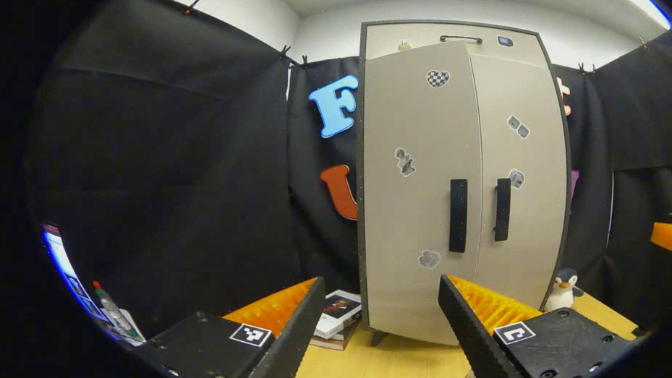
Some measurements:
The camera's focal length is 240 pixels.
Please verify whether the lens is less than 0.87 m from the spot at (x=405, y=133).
Yes.
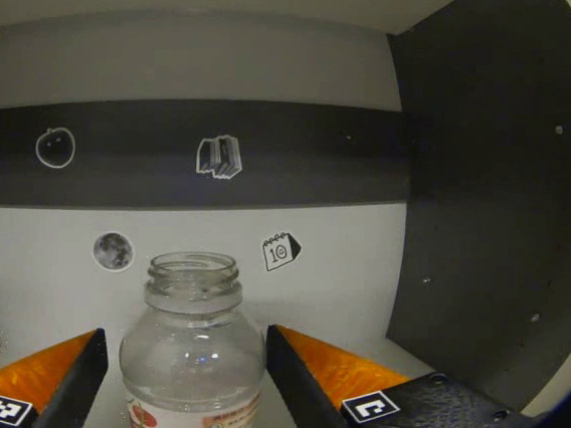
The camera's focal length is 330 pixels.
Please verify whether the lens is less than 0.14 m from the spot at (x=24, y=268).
No.
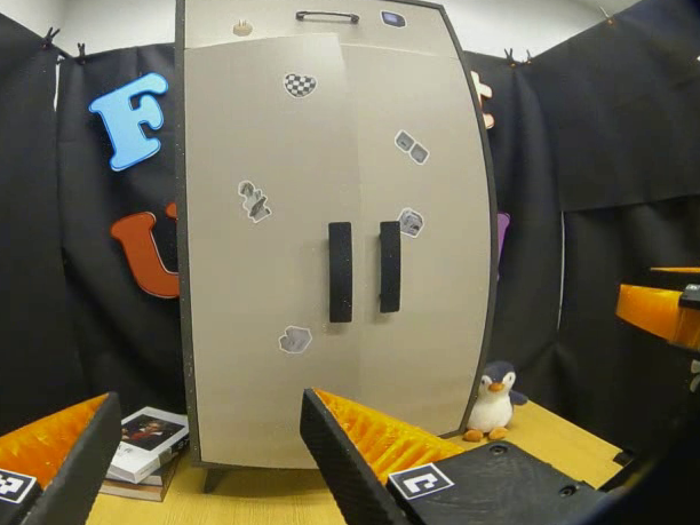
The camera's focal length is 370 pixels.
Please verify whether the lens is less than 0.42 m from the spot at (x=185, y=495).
No.
